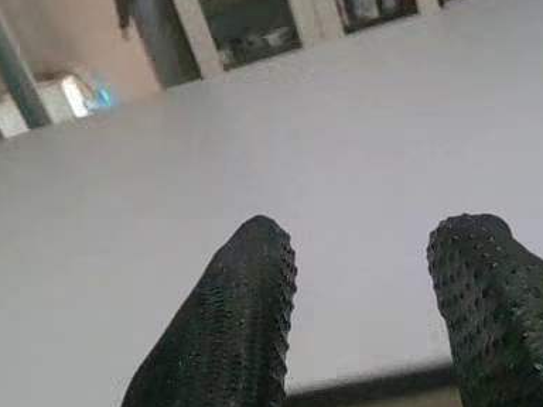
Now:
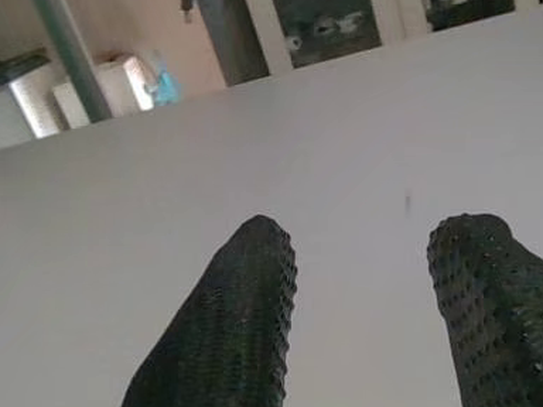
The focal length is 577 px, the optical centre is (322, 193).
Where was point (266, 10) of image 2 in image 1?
[199, 26]
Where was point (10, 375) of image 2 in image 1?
[17, 283]
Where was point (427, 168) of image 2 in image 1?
[323, 131]
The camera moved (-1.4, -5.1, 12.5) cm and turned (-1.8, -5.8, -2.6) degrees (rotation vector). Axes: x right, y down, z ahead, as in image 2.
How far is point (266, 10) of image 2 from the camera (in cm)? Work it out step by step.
Same point in image 1: (199, 26)
Lens distortion: small
Corrected for the turn = (199, 26) rotated by (1.8, 5.8, 2.6) degrees = (266, 5)
Disparity in y = 5 - 10 = -5 px, too small to triangulate
Estimated depth ≈ 116.8 cm
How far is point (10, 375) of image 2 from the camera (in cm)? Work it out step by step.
Same point in image 1: (17, 283)
Lens distortion: small
Corrected for the turn = (17, 283) rotated by (1.8, 5.8, 2.6) degrees = (86, 249)
Disparity in y = 249 - 375 = -126 px
Pixels from centre = 249 - 193 = 56 px
Depth = (focal length * move down - pixels from centre * move ahead) / disparity = (577 * (-5.1) - 56 * 12.5) / (-126) = (-2942.7 - 700) / (-126) = -3642.7 / (-126) = 28.9 cm
